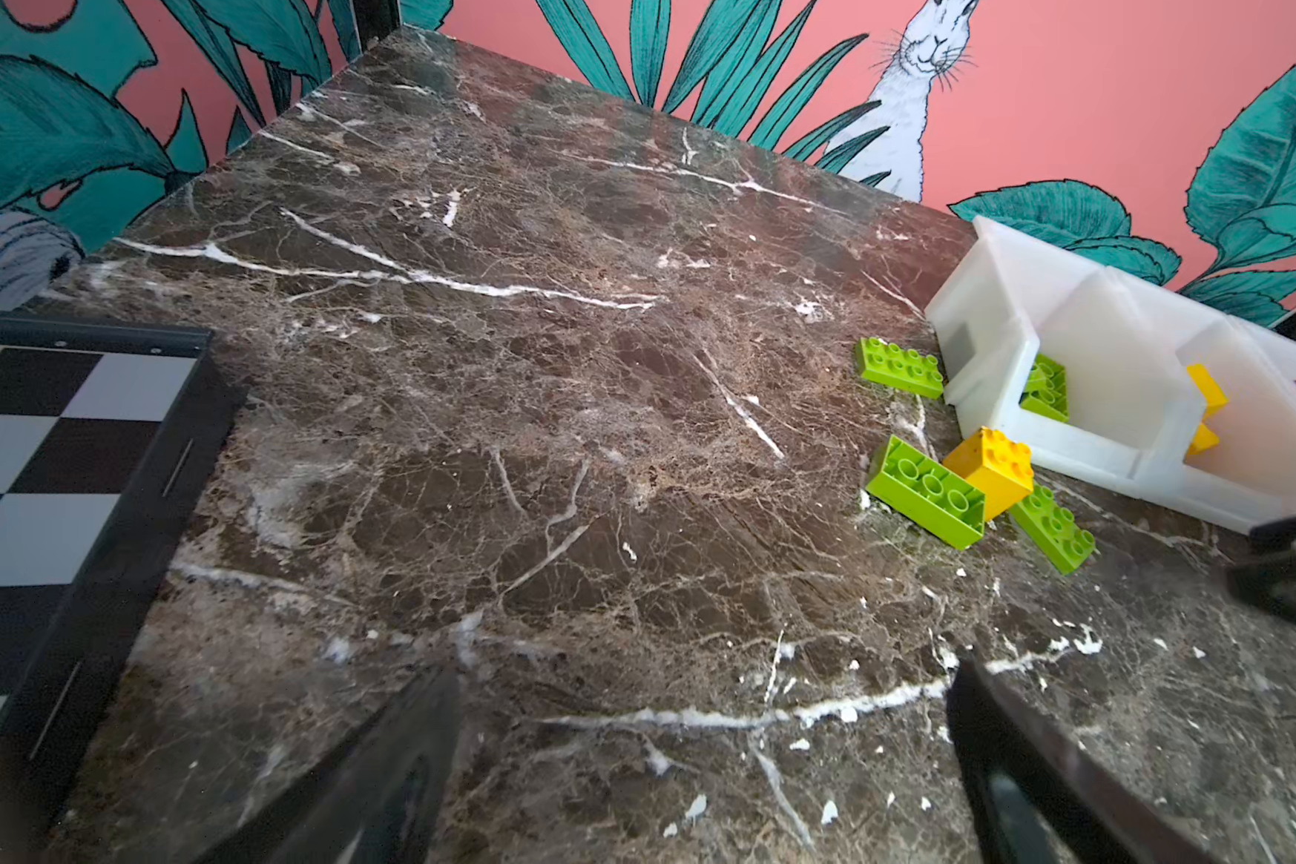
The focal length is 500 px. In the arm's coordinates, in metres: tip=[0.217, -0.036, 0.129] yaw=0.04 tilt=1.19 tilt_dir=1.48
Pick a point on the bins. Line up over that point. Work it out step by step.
Bins: pixel (1080, 443)
Spot straight below the gripper: (595, 774)
Offset right in the image ~ 0.286 m
Offset up in the image ~ 0.164 m
Image right, in the arm's axes = (cos(yaw), sin(yaw)) = (cos(0.04), sin(0.04)) = (0.999, 0.040)
Image up, in the arm's axes = (-sin(yaw), cos(yaw)) = (-0.040, 0.999)
Move = offset right * image right + offset up * image up = 0.286 * (0.999, 0.040) + 0.164 * (-0.040, 0.999) = (0.279, 0.175) m
Target = tip + move = (0.217, -0.036) + (0.279, 0.175) = (0.496, 0.139) m
Distance to move = sqrt(0.279**2 + 0.175**2) = 0.329 m
Lined up already (within 0.02 m)? 0.329 >= 0.02, so no
